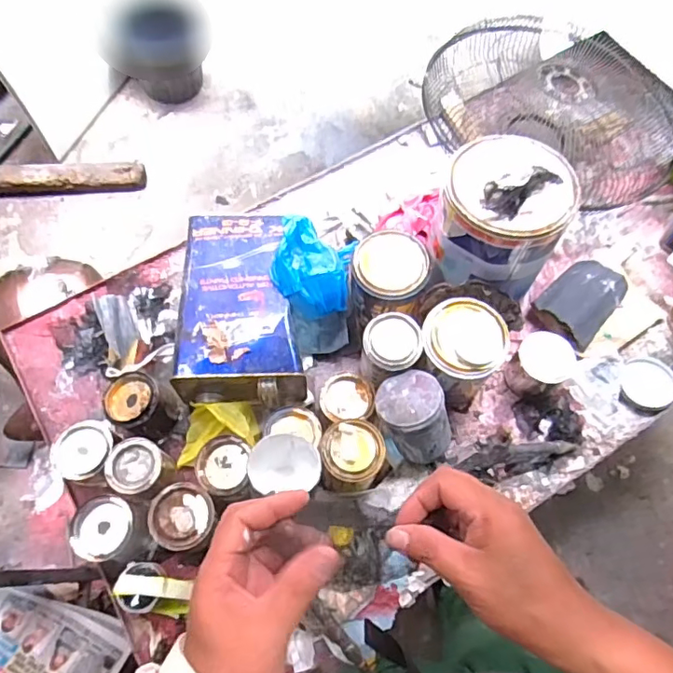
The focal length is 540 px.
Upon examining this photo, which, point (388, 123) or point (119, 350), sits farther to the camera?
point (388, 123)

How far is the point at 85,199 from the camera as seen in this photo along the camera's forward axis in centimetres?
177.3

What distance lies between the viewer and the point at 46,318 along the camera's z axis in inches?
31.61

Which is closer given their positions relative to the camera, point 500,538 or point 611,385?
point 500,538

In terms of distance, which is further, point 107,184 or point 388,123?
point 388,123

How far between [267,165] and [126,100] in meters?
0.58

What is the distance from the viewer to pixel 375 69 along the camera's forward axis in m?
1.95

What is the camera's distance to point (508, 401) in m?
0.77

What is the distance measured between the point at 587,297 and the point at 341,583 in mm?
518

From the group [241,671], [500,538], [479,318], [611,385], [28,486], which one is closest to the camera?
[241,671]

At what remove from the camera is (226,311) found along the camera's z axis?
0.69 m

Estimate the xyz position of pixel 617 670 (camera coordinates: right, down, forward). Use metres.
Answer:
(0.157, 0.187, 0.302)

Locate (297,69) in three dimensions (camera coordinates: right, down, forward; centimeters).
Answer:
(-14.1, -97.0, 196.1)

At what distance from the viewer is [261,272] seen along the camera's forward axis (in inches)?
27.92

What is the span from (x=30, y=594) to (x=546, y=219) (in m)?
1.09

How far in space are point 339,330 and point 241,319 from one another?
15.2 cm

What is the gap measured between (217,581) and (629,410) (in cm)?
65.9

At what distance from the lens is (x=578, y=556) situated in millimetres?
1337

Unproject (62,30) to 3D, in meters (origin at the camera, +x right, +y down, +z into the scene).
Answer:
(-0.858, -0.960, 1.692)

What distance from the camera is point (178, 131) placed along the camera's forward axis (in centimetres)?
191.1

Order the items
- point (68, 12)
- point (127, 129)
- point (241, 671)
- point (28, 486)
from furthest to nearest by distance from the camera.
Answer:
point (127, 129) → point (68, 12) → point (28, 486) → point (241, 671)

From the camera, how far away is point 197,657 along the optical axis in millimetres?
295

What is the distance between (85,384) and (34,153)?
4.762 feet
